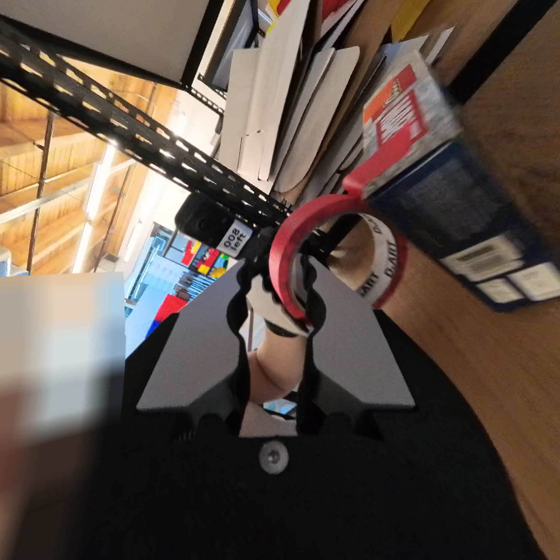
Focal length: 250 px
Q1. Distance of the point at [355, 439] relative to the point at [176, 12], in cm? Just the number.
A1. 134.2

Q2. How much farther than the point at [474, 45] is the point at [49, 177] from the camera, in cm? Just the number.
A2. 322.6

Q3. how far is it the point at [261, 38] to the point at [220, 374]
(in cm) Just the number.
A3. 388.6

Q4. Is the point at [462, 89] less than 80 cm out from the lens? Answer yes or no.
A4. Yes

